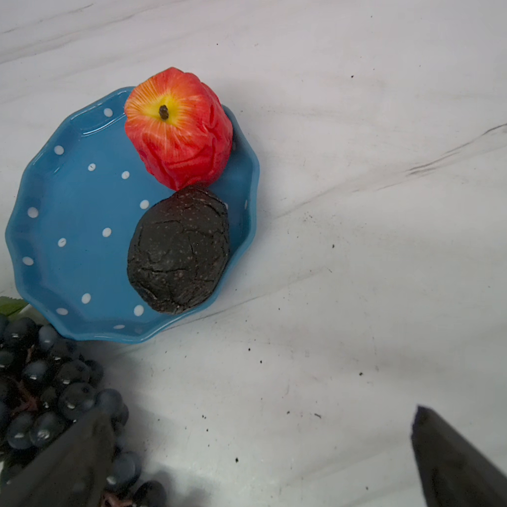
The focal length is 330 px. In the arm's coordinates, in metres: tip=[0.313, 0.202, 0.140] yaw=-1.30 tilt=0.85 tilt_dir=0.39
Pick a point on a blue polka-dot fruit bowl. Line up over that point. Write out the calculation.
Blue polka-dot fruit bowl: pixel (88, 190)
Spot straight below the gripper: (290, 409)
Gap right in the image ≈ -0.159 m
Gap up in the image ≈ 0.151 m
Image right, in the arm's axes = (cos(yaw), sin(yaw)) = (cos(-1.30), sin(-1.30)) = (0.267, -0.964)
Image up, in the arm's axes = (-sin(yaw), cos(yaw)) = (0.964, 0.267)
Move = gap right × image right + gap up × image up = -0.159 × (0.267, -0.964) + 0.151 × (0.964, 0.267) = (0.103, 0.194) m
Goal = tip + move = (0.313, 0.202) + (0.103, 0.194) = (0.416, 0.396) m
Distance to move = √(0.103² + 0.194²) = 0.220 m
Lined up to begin with (within 0.02 m)? 0.220 ≥ 0.02, so no
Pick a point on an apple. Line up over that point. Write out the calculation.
Apple: pixel (177, 122)
Spot straight below the gripper: (290, 409)
Gap right in the image ≈ -0.059 m
Gap up in the image ≈ 0.150 m
Image right, in the arm's axes = (cos(yaw), sin(yaw)) = (cos(-1.30), sin(-1.30)) = (0.267, -0.964)
Image up, in the arm's axes = (-sin(yaw), cos(yaw)) = (0.964, 0.267)
Move = gap right × image right + gap up × image up = -0.059 × (0.267, -0.964) + 0.150 × (0.964, 0.267) = (0.129, 0.097) m
Goal = tip + move = (0.313, 0.202) + (0.129, 0.097) = (0.442, 0.299) m
Distance to move = √(0.129² + 0.097²) = 0.161 m
Lined up to begin with (within 0.02 m)? 0.161 ≥ 0.02, so no
